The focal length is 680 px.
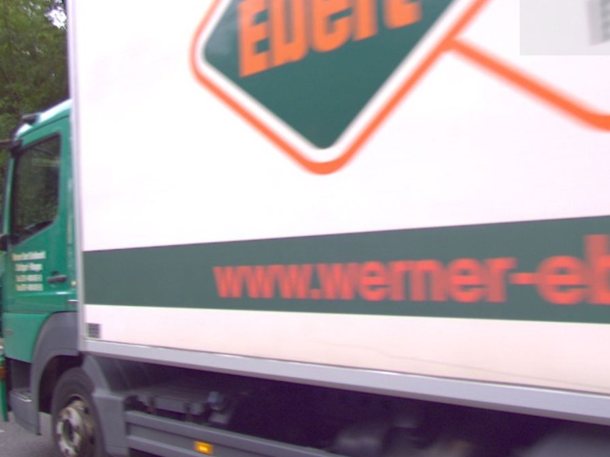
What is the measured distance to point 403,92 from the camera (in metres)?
2.35

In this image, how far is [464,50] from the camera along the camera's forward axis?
2121mm

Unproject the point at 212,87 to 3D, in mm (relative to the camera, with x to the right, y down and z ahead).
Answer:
(-401, -608, 3090)

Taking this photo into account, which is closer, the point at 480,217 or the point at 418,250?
the point at 480,217

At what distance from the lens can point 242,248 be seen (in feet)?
9.49

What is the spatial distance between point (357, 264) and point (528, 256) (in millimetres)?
650

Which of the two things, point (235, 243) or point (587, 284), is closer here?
point (587, 284)

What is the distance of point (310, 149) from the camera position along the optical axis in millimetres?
2562

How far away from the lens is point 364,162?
7.84 feet

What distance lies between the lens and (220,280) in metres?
3.04

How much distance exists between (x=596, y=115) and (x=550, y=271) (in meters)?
0.46

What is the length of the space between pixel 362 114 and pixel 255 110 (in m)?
0.57

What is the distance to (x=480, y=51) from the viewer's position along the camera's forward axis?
2.07 meters

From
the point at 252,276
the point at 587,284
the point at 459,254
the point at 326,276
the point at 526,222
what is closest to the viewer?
the point at 587,284

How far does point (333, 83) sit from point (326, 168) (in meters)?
0.31

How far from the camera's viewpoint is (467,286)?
208cm

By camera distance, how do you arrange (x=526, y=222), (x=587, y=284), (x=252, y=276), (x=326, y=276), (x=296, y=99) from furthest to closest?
1. (x=252, y=276)
2. (x=296, y=99)
3. (x=326, y=276)
4. (x=526, y=222)
5. (x=587, y=284)

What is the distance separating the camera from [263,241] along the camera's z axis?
2832mm

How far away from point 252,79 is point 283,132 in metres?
0.33

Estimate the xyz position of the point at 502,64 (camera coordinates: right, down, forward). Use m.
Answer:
(0.60, -0.48, 2.03)

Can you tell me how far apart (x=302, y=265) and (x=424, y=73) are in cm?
83

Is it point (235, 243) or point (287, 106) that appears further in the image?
point (235, 243)

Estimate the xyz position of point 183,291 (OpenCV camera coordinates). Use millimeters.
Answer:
(-637, 322, 3671)
